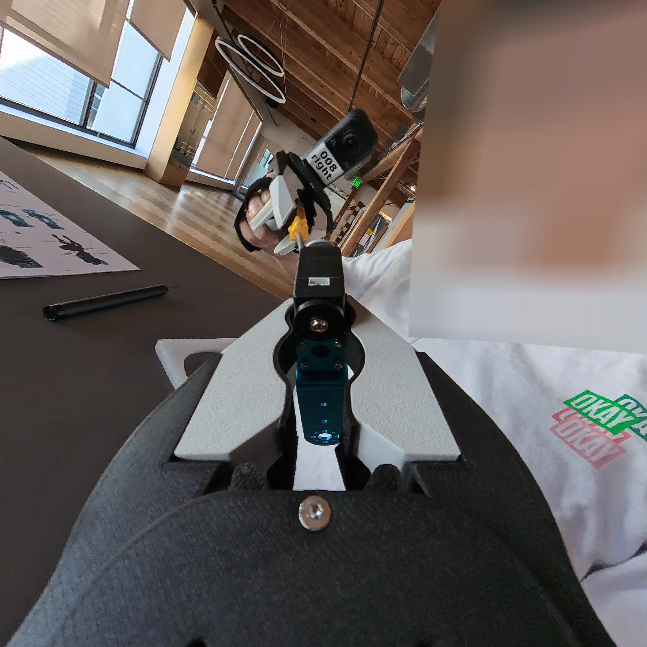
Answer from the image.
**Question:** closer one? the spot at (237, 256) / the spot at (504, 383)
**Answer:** spot at (504, 383)

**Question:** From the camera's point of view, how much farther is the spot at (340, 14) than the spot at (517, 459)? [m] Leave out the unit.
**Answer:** 3.48

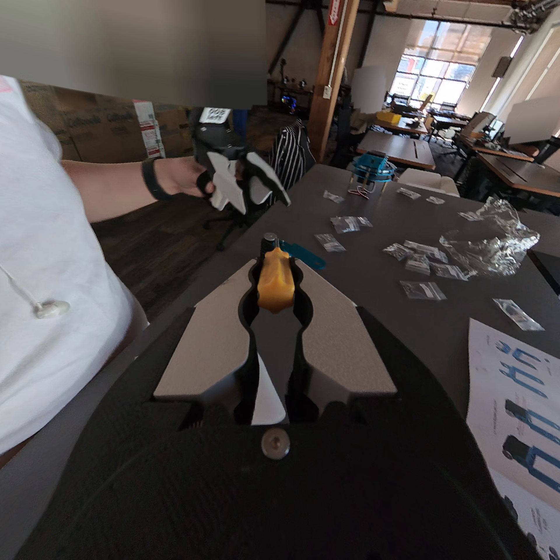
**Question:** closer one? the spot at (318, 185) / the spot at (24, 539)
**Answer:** spot at (24, 539)

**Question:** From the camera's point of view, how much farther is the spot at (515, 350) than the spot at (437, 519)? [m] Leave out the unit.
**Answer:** 0.28

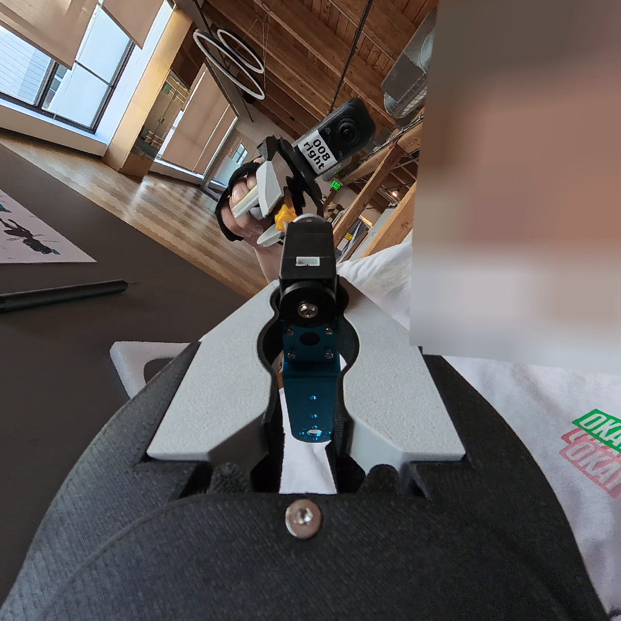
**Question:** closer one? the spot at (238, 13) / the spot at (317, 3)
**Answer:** spot at (317, 3)

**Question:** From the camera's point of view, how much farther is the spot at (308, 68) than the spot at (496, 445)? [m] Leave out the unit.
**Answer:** 4.87

